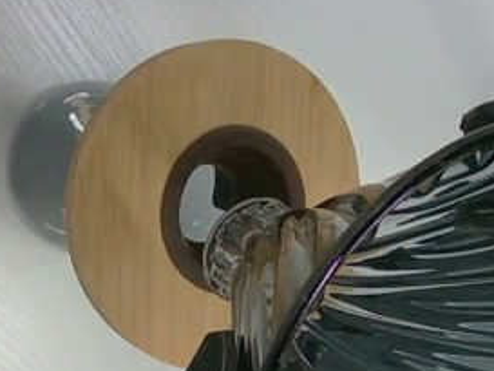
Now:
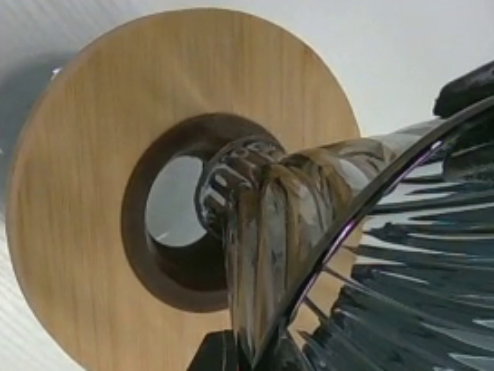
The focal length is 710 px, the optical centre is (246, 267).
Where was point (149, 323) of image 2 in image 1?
[178, 300]
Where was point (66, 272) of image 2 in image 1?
[114, 249]
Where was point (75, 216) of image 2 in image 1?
[124, 202]
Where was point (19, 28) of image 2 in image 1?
[55, 60]
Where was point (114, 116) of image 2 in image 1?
[161, 122]
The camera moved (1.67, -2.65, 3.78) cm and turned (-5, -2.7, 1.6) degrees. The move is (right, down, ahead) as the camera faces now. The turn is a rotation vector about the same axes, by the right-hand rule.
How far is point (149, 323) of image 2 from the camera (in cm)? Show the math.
Same point in image 1: (178, 300)
Lens distortion: small
Corrected for the turn = (178, 300) rotated by (5, 2.7, -1.6) degrees = (212, 239)
Shift in y = 239 - 323 = -84 px
Pixels from centre = 239 - 267 = -28 px
Depth = (focal length * move down - pixels from centre * move ahead) / shift = (710 * (-2.65) - (-28) * 3.78) / (-84) = (-1881.5 - (-105.84)) / (-84) = -1775.66 / (-84) = 21.1 cm
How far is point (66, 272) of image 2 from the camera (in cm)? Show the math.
Same point in image 1: (114, 249)
Lens distortion: small
Corrected for the turn = (114, 249) rotated by (5, 2.7, -1.6) degrees = (146, 190)
Shift in y = 190 - 272 = -82 px
Pixels from centre = 190 - 267 = -77 px
Depth = (focal length * move down - pixels from centre * move ahead) / shift = (710 * (-2.65) - (-77) * 3.78) / (-82) = (-1881.5 - (-291.06)) / (-82) = -1590.44 / (-82) = 19.4 cm
